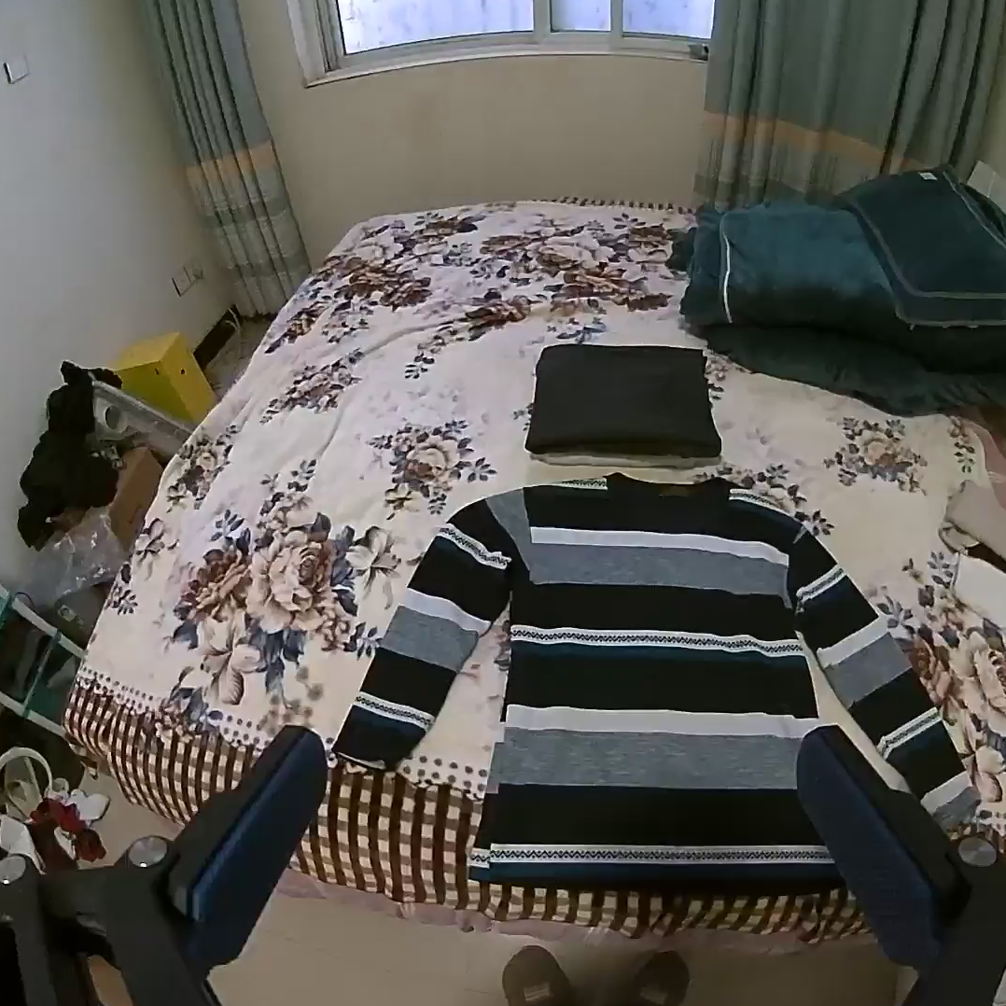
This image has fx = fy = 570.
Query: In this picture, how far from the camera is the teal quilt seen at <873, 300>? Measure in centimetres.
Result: 84.2cm from the camera.
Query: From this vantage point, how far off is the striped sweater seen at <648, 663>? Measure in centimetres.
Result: Depth: 72.8cm.
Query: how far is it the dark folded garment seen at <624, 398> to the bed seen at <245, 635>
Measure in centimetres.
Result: It's about 69.1cm.
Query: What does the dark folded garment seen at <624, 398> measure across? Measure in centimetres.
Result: About 28.6cm across.
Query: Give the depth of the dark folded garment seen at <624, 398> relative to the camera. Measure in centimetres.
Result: Close to 87.3cm.
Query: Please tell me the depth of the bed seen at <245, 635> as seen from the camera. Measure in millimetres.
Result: I'd estimate 762mm.
